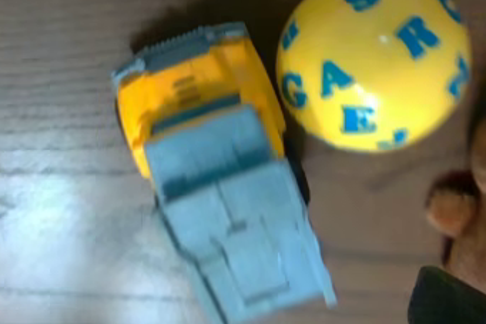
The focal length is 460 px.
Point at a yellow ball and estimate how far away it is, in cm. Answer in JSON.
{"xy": [375, 53], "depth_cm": 14.1}
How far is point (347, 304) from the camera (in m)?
0.245
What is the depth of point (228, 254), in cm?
15.3
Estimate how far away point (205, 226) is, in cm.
14.5
